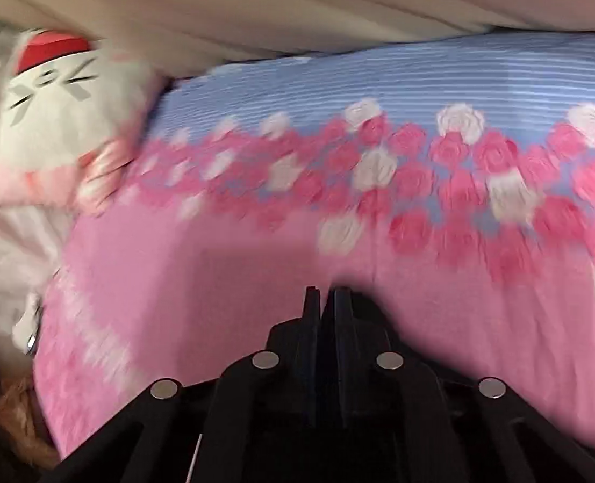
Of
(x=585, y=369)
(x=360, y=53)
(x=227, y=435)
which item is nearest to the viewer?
(x=227, y=435)

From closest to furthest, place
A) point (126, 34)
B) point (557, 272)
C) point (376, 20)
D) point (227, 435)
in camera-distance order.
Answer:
1. point (227, 435)
2. point (557, 272)
3. point (376, 20)
4. point (126, 34)

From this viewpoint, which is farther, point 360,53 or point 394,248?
point 360,53

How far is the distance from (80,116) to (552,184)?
2.102 feet

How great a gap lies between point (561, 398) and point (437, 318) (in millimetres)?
93

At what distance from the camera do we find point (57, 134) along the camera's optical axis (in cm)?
44.4

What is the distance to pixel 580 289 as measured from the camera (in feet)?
0.442

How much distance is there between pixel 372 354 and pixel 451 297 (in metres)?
0.122

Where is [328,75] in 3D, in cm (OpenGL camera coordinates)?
(3.2, 18.2, -32.8)

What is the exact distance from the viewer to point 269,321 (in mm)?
249

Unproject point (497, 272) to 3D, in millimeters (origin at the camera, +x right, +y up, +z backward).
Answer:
(119, -21, -170)

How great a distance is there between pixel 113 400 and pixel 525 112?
504mm

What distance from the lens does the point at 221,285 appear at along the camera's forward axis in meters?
0.293

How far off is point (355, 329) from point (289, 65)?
1.247 feet

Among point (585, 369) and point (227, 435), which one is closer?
point (227, 435)

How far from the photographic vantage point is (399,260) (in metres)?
0.210

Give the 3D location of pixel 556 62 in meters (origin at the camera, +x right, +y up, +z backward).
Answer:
(0.208, 0.141, -0.175)

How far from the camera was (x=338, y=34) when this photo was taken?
0.284 meters

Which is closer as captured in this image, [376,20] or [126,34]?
[376,20]

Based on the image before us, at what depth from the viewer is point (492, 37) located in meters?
0.216

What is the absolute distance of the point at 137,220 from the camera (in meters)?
0.440

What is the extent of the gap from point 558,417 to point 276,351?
6.17 inches

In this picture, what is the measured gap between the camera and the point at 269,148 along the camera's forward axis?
1.091ft
